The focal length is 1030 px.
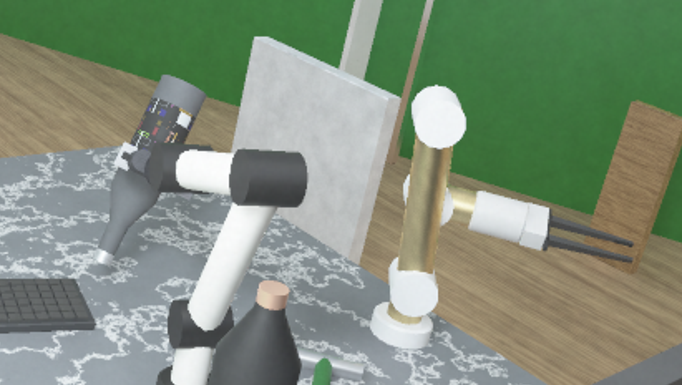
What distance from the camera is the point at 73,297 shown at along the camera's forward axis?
1474 mm

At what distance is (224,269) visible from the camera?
1185mm

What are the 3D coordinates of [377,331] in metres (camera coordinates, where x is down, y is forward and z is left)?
(0.214, 1.610, -0.055)

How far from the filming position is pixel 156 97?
1548mm

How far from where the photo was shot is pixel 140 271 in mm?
1633

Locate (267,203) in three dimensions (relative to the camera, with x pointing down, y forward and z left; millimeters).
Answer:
(12, 1100, 78)

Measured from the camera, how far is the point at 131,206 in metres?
1.525

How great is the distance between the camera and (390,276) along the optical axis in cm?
161.1

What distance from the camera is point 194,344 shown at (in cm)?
126.6

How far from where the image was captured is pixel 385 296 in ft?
5.770

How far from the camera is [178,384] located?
4.262ft
